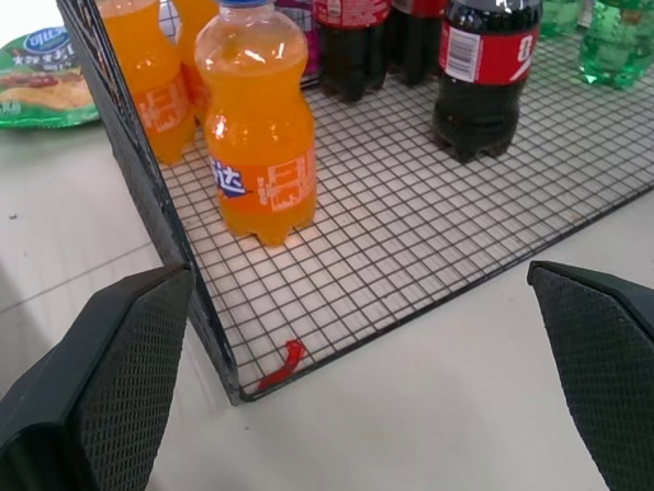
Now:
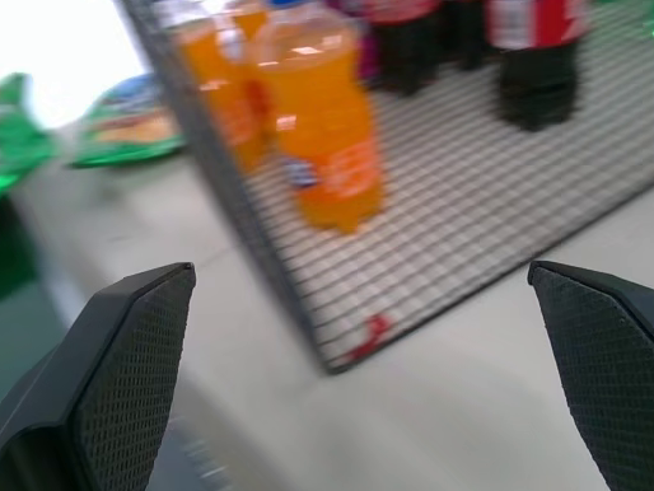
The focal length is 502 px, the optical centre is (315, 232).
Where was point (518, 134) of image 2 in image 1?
[452, 161]
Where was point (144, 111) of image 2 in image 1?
[58, 71]
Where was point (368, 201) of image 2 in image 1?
[299, 215]
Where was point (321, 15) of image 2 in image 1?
[274, 21]
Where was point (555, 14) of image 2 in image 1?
[506, 55]
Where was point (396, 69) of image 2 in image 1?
[340, 73]
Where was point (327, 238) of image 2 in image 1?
[252, 248]
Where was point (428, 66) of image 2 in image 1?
[372, 76]
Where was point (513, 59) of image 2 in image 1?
[459, 88]
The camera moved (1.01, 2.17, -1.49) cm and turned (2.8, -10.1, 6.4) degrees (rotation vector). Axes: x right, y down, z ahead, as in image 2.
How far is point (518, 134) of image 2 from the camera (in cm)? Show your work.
In image 1: (452, 161)
Lens distortion: small
Corrected for the turn = (452, 161) rotated by (-2.8, 10.1, -6.4) degrees = (543, 161)
Shift in y = 161 - 134 = 27 px
Pixels from centre = 161 - 232 = -71 px
Depth = (focal length * move down - pixels from centre * move ahead) / shift = (502 * 2.17 - (-71) * (-1.49)) / 27 = (1089.34 - 105.79) / 27 = 983.55 / 27 = 36.4 cm
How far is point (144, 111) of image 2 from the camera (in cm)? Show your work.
In image 1: (58, 71)
Lens distortion: small
Corrected for the turn = (58, 71) rotated by (-2.8, 10.1, -6.4) degrees = (150, 130)
Shift in y = 130 - 111 = 19 px
Pixels from centre = 130 - 232 = -102 px
Depth = (focal length * move down - pixels from centre * move ahead) / shift = (502 * 2.17 - (-102) * (-1.49)) / 19 = (1089.34 - 151.98) / 19 = 937.36 / 19 = 49.3 cm
